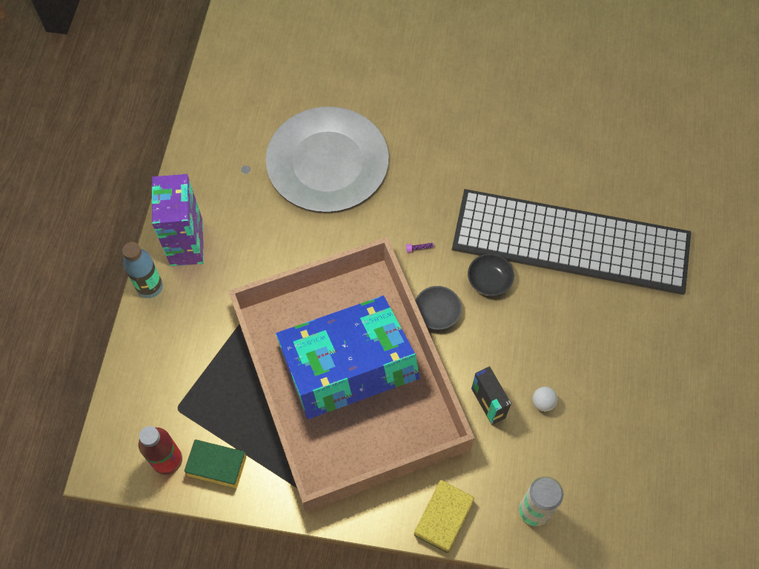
Which of the sponge seen at [444, 516] or the spot at [182, 120] is the shorter distance from the camera? Tell me briefly.
Answer: The nearer one is the sponge seen at [444, 516].
Which of the spot at [467, 204] or the spot at [161, 556] is the shorter distance from the camera? Tell me briefly.
Answer: The nearer one is the spot at [467, 204].
Which of the spot at [266, 86] or the spot at [299, 425] is the shorter distance from the camera? Tell me briefly.
Answer: The nearer one is the spot at [299, 425].
The spot at [182, 120] from the sponge seen at [444, 516], distance? Tell me briefly.
Answer: Roughly 0.94 m.
